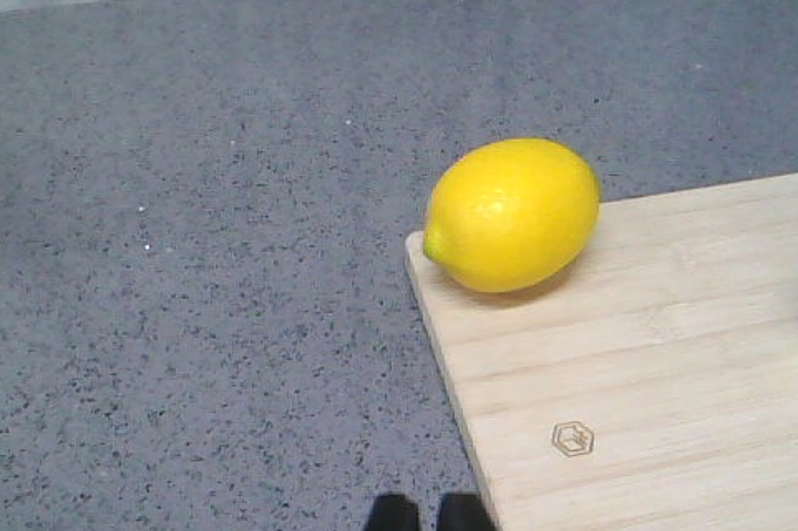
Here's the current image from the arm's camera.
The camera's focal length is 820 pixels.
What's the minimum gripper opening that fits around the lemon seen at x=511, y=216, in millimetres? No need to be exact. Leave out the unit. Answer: 76
